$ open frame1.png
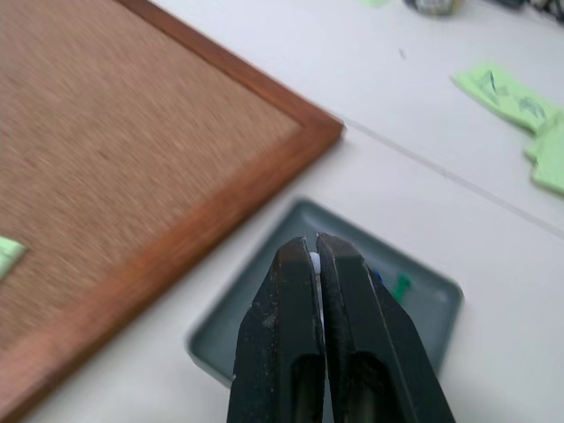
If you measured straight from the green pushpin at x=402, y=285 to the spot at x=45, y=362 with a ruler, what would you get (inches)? It comes to 5.9 inches.
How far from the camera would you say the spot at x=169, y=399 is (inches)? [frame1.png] 5.0 inches, roughly.
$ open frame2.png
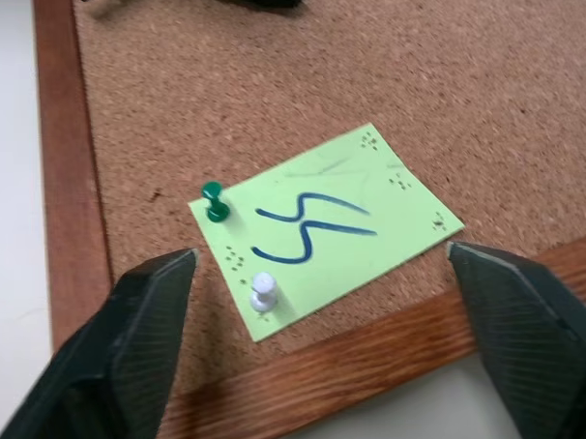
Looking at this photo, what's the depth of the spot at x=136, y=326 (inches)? About 2.6 inches from the camera.
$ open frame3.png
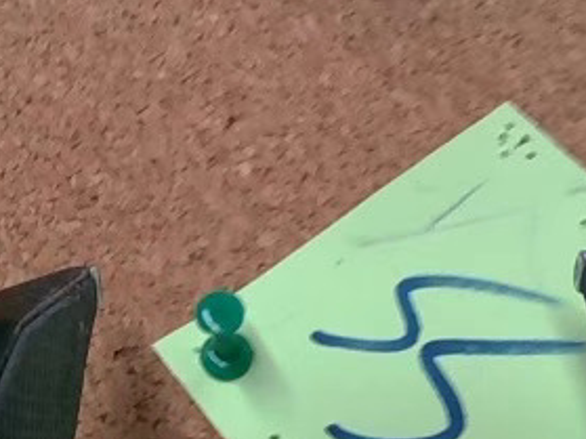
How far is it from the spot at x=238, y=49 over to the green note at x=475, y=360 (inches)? About 2.7 inches.
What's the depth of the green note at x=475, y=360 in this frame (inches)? Depth: 4.8 inches.
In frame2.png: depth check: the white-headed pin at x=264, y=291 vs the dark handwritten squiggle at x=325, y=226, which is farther I think the dark handwritten squiggle.
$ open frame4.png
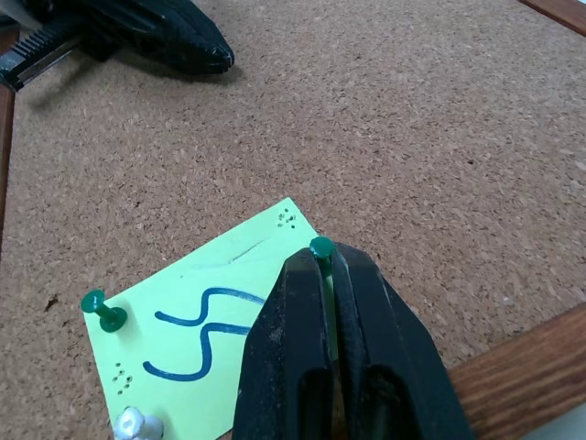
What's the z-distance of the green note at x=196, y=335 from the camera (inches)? That's 4.1 inches.
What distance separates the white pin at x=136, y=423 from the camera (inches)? It's roughly 3.2 inches from the lens.
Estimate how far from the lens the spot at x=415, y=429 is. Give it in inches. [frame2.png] The camera is 4.2 inches from the spot at x=415, y=429.
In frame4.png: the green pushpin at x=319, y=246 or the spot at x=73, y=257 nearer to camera The green pushpin at x=319, y=246 is nearer the lens.
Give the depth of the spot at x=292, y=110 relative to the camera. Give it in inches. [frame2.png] The camera is 6.0 inches from the spot at x=292, y=110.
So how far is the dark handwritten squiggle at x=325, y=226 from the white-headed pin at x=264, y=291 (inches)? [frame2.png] 1.4 inches or so.
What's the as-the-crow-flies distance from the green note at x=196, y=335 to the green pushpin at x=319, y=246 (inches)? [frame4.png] Close to 1.7 inches.
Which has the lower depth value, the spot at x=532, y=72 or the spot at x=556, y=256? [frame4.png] Should be the spot at x=556, y=256.
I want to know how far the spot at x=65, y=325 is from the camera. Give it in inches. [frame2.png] It's roughly 4.2 inches from the lens.
